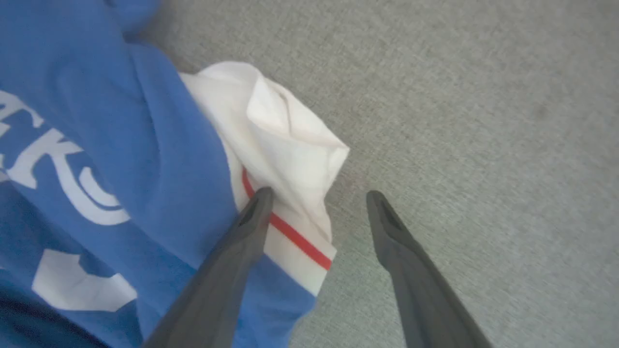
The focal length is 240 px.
Of the surface at <406, 268> and the surface at <311, 27>, nearest the camera position is the surface at <406, 268>.
The actual distance between the surface at <294, 210> and the surface at <406, 268> is close to 5 cm.
The picture puts the surface at <111, 313> at a depth of 11 cm.
The surface at <382, 137> lies at a distance from the surface at <81, 69> of about 12 cm.
